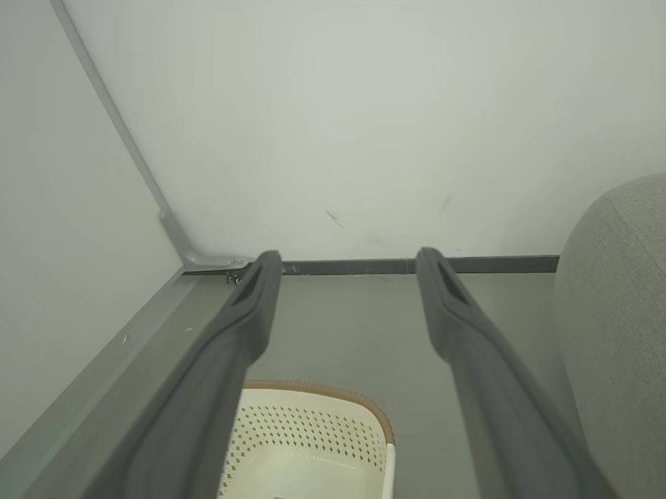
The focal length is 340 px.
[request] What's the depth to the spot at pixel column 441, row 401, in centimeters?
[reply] 60
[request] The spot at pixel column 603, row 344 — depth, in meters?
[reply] 0.35
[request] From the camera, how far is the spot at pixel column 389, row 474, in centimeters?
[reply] 37
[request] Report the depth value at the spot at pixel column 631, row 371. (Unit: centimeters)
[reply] 29
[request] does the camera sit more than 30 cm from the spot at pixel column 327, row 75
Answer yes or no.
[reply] yes
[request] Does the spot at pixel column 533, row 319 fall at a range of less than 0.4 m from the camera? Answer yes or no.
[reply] no
